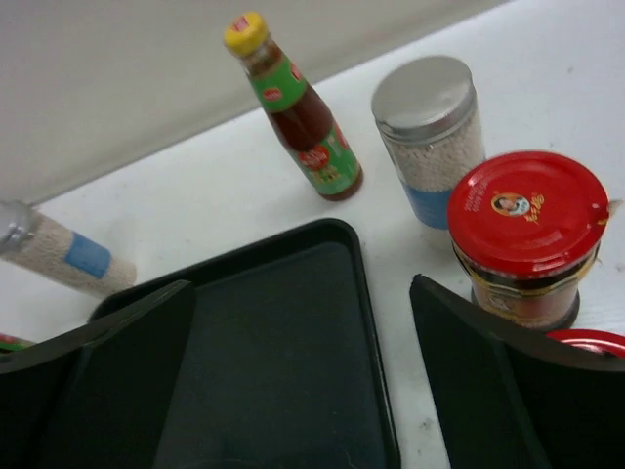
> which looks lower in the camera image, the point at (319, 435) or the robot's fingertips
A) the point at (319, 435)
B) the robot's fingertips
A) the point at (319, 435)
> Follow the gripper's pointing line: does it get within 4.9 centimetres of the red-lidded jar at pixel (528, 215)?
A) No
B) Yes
A) No
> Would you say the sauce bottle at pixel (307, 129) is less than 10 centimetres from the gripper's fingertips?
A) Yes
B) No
B) No
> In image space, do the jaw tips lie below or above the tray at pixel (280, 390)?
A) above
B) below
A) above
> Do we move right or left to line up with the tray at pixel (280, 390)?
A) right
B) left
B) left
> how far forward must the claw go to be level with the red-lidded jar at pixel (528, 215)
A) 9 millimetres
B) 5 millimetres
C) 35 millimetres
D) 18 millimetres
C) 35 millimetres
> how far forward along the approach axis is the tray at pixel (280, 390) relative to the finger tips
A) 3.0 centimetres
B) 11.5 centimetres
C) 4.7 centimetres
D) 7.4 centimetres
A) 3.0 centimetres
